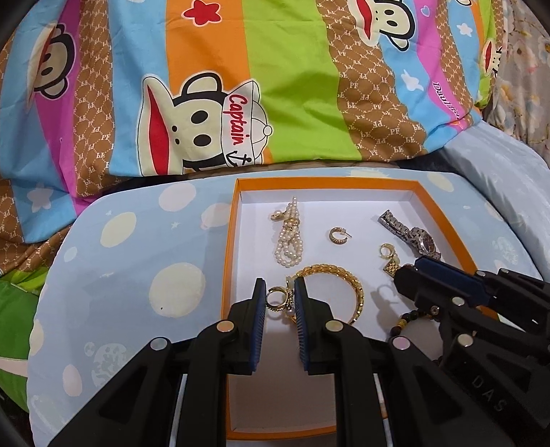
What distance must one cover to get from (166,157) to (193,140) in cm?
5.4

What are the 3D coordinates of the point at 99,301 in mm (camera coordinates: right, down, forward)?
(-159, 70, 144)

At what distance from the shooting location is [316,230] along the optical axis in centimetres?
20.4

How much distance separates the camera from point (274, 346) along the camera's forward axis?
13.1 centimetres

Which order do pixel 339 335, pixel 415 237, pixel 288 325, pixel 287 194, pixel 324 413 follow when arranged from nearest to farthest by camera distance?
pixel 339 335
pixel 324 413
pixel 288 325
pixel 415 237
pixel 287 194

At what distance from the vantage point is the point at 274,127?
338 millimetres

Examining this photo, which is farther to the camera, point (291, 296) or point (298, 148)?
point (298, 148)

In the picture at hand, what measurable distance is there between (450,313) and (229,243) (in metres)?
0.144

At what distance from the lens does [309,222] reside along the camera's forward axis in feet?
0.691

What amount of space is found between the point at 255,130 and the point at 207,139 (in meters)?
0.080

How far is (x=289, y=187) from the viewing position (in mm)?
219

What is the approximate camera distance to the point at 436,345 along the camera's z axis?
0.118 metres

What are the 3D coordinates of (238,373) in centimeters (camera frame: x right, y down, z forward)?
(-1.4, 5.5, 6.7)

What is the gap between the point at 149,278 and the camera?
166 millimetres

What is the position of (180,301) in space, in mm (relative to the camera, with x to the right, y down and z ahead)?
(-74, 60, 153)

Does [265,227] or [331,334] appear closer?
[331,334]

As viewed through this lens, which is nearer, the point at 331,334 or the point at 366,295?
the point at 331,334

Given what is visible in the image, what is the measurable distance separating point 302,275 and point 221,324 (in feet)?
0.327

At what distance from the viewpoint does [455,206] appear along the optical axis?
235 millimetres

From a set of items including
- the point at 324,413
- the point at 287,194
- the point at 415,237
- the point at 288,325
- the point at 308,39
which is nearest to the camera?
the point at 324,413

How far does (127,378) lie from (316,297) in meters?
0.136

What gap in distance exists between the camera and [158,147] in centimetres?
29.1

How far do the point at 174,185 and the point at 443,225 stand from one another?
313 millimetres
